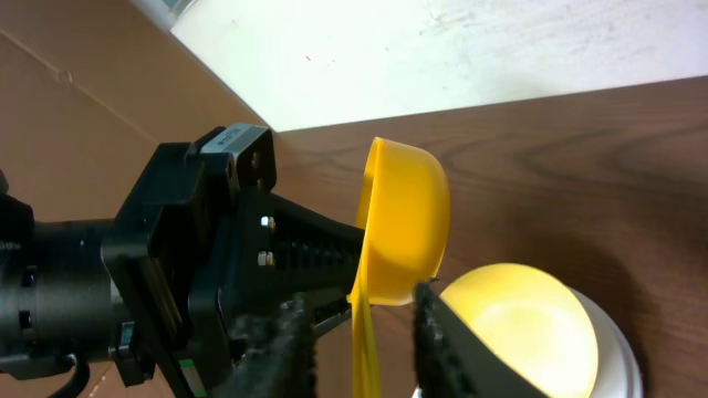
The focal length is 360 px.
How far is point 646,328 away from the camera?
0.271 meters

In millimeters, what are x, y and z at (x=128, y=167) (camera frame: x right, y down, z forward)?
(-505, -67, 811)

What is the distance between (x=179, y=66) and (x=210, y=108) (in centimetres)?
11.7

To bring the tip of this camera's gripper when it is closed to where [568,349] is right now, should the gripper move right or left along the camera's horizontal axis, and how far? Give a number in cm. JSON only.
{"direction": "right", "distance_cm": 15.5}

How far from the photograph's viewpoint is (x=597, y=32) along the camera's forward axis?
0.373m

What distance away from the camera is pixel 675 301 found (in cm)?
27.0

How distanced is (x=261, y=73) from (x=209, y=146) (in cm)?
69.0

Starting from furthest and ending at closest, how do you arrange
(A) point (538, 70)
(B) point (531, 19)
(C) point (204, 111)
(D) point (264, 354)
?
(C) point (204, 111) > (A) point (538, 70) > (B) point (531, 19) > (D) point (264, 354)

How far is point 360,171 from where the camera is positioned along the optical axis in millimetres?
647

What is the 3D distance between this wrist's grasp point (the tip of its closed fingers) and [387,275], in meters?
0.034

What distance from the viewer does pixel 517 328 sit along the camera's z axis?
11.30 inches

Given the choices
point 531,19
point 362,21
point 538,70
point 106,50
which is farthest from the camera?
point 106,50

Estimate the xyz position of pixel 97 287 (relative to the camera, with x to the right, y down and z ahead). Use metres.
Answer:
(-0.089, 0.032, 0.125)

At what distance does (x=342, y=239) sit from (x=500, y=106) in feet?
1.451

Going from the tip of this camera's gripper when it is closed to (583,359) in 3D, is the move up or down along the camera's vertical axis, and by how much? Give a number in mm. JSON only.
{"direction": "down", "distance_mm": 74}

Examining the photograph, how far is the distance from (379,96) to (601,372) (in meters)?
0.521

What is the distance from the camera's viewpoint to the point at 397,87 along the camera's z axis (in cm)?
60.4

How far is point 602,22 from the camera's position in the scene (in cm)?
36.3

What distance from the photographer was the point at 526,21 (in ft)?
1.312

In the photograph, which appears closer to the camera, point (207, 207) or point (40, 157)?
point (207, 207)

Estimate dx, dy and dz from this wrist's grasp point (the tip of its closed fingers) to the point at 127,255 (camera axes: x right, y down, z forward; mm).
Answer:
(-63, -18, 7)

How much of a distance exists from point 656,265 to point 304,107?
2.264 ft

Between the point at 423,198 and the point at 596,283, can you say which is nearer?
the point at 423,198

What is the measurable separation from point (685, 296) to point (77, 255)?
38.2 cm

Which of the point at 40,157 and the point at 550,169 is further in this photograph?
the point at 40,157

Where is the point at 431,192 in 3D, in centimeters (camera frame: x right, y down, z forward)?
(3.0, -0.1, 13.1)

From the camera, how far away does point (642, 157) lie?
13.77 inches
